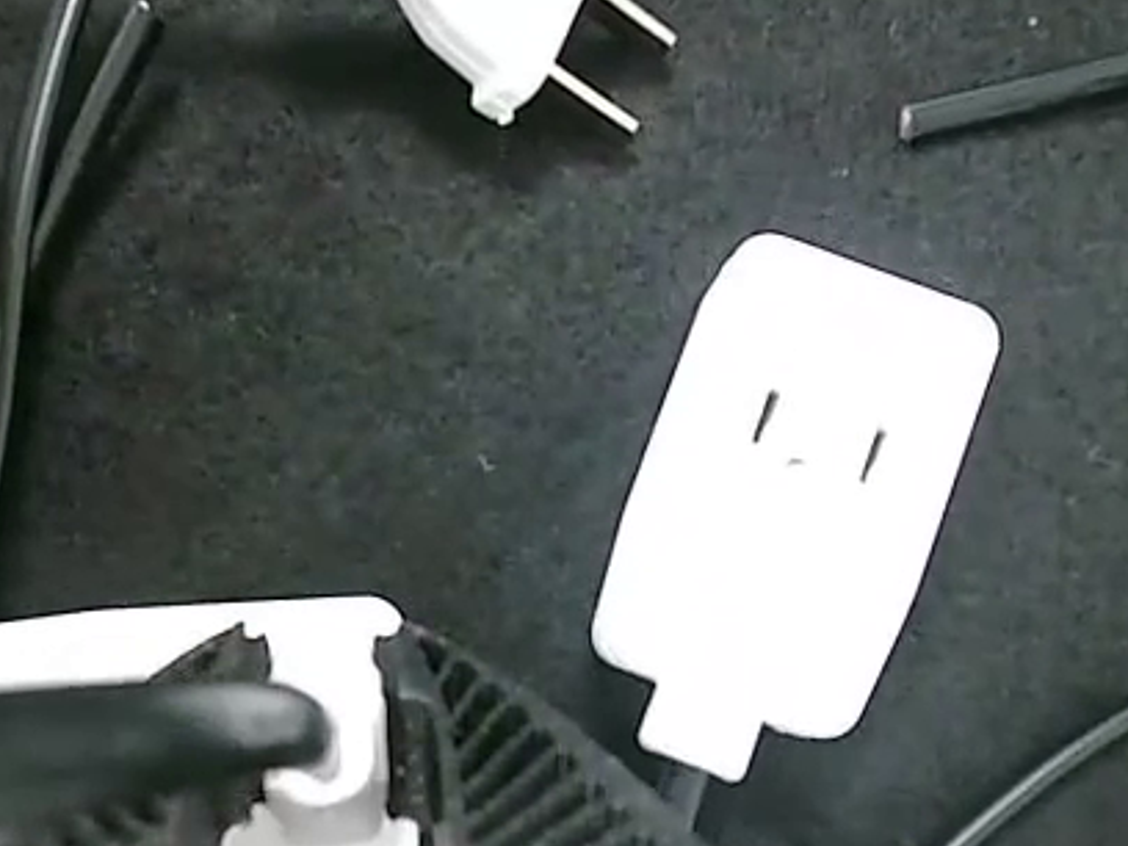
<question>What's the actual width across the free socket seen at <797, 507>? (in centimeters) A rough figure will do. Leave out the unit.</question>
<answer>3</answer>
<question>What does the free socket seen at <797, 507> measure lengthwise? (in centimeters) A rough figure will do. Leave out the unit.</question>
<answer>6</answer>
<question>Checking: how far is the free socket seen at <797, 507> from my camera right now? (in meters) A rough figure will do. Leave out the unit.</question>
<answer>0.13</answer>
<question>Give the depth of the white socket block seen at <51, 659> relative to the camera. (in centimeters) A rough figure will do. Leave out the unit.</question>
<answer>13</answer>
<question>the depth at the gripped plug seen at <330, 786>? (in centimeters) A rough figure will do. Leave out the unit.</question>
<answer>12</answer>
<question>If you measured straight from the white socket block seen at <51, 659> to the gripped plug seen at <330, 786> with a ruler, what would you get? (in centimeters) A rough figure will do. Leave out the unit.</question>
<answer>3</answer>
